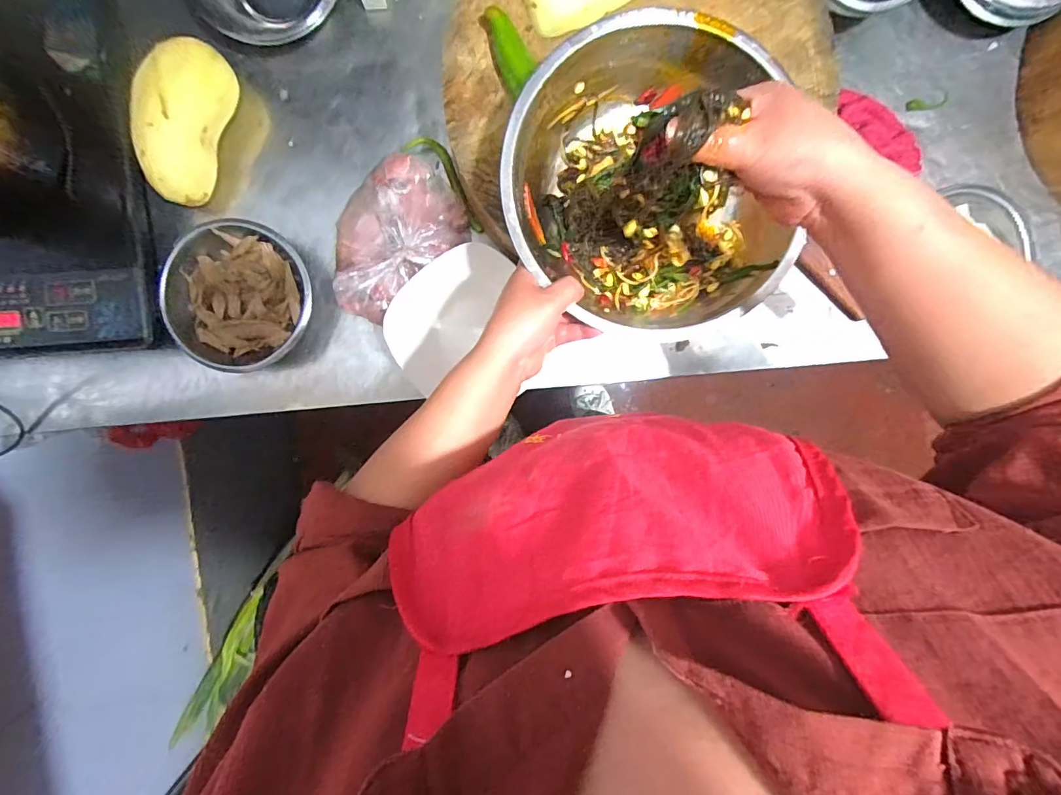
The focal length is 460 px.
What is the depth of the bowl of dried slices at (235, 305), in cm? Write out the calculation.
Edge pixels: (235, 218), (235, 373)
Actual span: about 17.9 cm
Apparent span = 373 - 218 = 155 px
Depth = focal length * actual span / apparent span = 460 * 17.9 / 155 = 53.1 cm
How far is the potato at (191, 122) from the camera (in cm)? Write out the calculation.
Edge pixels: (200, 39), (157, 194)
Actual span: about 17.5 cm
Apparent span = sqrt((200 - 157)^2 + (194 - 39)^2) = 161 px
Depth = focal length * actual span / apparent span = 460 * 17.5 / 161 = 50.0 cm
